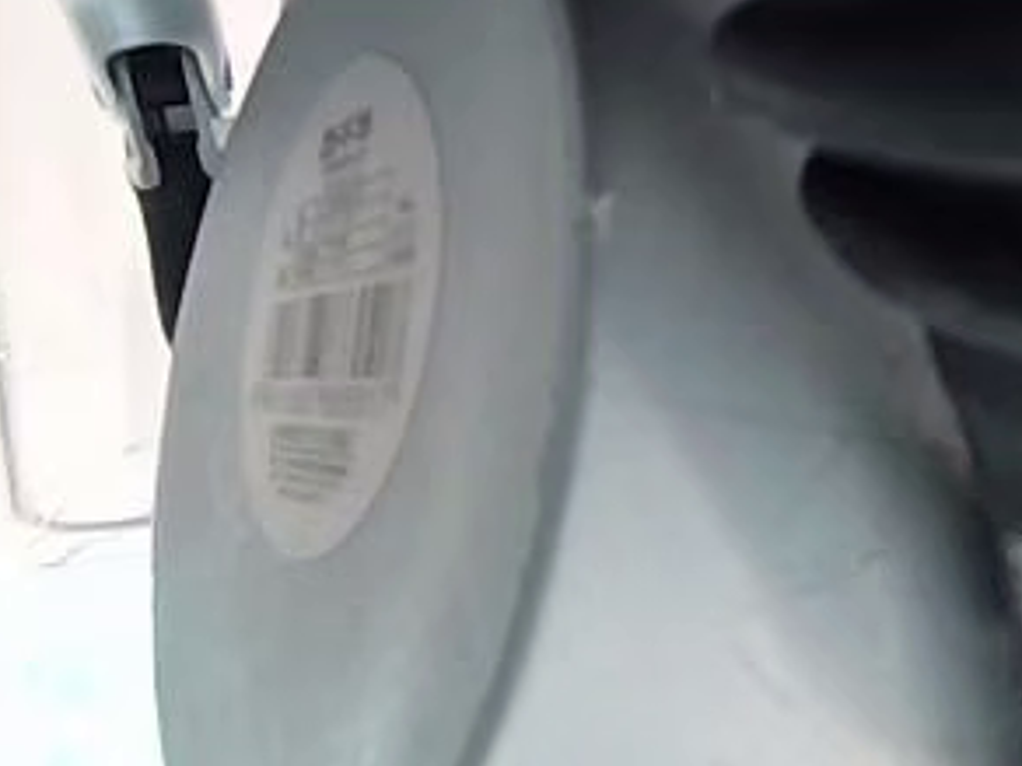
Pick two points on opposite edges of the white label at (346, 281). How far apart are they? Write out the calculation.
Actual size ~ 4.1 cm
Opposite edges: (302, 558), (382, 61)
Apparent size = sqrt((382 - 302)**2 + (558 - 61)**2) = 503 px
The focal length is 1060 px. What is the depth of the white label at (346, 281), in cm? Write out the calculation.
Depth = focal length * actual size / apparent size = 1060 * 4.1 / 503 = 8.6 cm
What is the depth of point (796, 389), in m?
0.070
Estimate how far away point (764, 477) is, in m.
0.070
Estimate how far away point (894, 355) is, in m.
0.073
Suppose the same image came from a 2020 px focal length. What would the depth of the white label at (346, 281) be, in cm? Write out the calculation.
Depth = focal length * actual size / apparent size = 2020 * 4.1 / 503 = 16.5 cm
